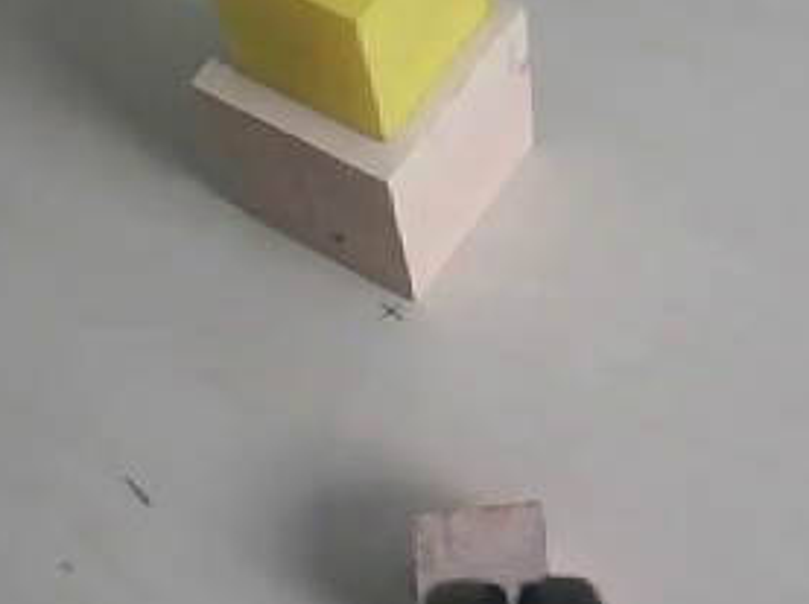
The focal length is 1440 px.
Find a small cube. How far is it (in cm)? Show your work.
Pixel: (480, 541)
Opposite edges: (413, 555), (547, 548)
Apparent span = sqrt((547 - 413)**2 + (555 - 548)**2) = 134 px
True span ~ 4.0 cm
Depth = focal length * true span / apparent span = 1440 * 4.0 / 134 = 43.0 cm
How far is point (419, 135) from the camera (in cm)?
45.0
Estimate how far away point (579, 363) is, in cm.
49.7
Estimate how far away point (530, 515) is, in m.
0.427
